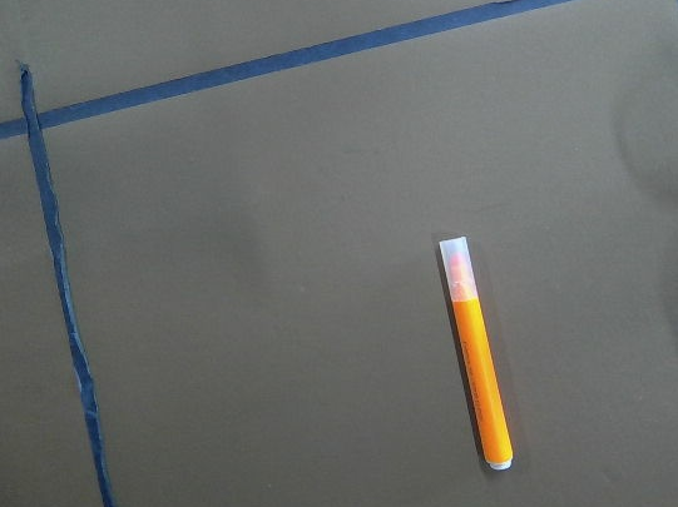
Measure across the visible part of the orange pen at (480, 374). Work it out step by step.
True span ≈ 13.3 cm
Opposite edges: (451, 239), (501, 470)
Span in the image = √((501 - 451)² + (470 - 239)²) = 236 px
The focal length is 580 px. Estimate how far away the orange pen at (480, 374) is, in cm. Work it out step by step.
Distance = focal length × true span / span in the image = 580 × 13.3 / 236 = 32.7 cm
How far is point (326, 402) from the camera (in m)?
0.34
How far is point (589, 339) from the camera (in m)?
0.34
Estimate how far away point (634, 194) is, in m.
0.34
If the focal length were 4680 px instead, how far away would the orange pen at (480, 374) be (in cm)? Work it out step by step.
Distance = focal length × true span / span in the image = 4680 × 13.3 / 236 = 263.7 cm
